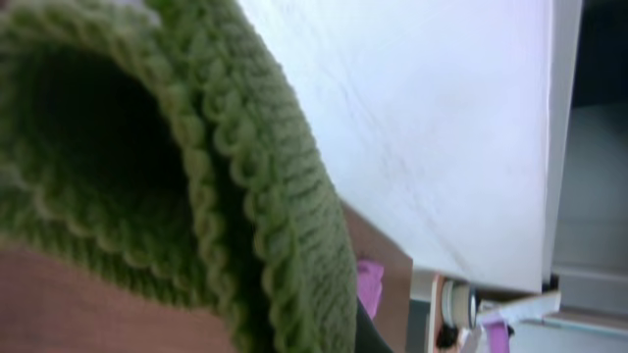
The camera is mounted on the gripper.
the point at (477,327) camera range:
1340 millimetres.
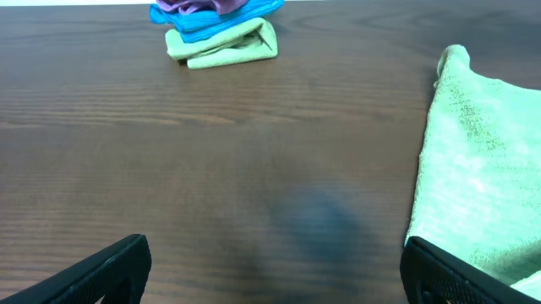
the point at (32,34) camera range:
471 millimetres.
